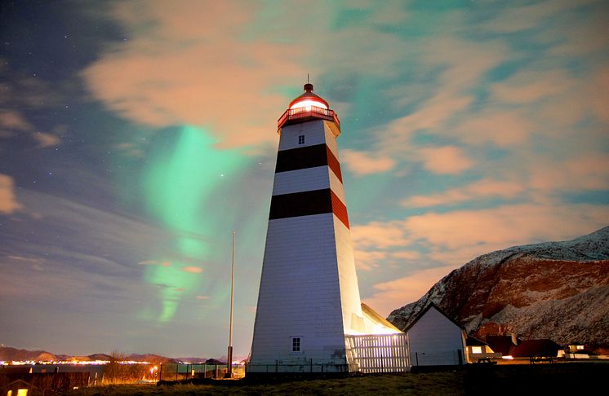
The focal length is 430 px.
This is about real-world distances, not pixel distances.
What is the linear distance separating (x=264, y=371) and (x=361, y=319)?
20.8 ft

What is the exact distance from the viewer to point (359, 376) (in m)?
20.8

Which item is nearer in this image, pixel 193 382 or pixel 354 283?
pixel 193 382

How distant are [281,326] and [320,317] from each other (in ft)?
7.31

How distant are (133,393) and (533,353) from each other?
58.9 m

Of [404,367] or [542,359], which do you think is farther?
[542,359]

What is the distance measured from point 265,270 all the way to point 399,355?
8.52 meters

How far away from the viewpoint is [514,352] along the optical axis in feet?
211

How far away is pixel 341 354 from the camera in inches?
846

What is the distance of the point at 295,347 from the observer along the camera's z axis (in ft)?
73.5

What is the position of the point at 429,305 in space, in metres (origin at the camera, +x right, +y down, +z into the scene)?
(8.97, 7.68, 30.92)

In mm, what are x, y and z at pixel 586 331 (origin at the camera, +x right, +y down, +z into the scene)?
(47043, 22262, 72062)

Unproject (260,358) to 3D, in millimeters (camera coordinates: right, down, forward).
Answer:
(-2373, 8557, 23047)

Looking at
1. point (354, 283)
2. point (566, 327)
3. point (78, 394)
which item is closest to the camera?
point (78, 394)

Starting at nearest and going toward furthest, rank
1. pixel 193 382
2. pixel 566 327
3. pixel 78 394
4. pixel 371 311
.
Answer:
pixel 78 394, pixel 193 382, pixel 371 311, pixel 566 327

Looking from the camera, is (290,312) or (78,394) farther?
(290,312)

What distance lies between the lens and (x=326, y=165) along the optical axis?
2534 cm

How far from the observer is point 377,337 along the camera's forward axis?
23.2 meters

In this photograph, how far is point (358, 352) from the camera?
22.7 metres

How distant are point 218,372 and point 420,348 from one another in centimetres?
1360

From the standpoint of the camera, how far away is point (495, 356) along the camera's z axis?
5231 cm

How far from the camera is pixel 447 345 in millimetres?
28844

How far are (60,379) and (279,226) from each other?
22.4 metres
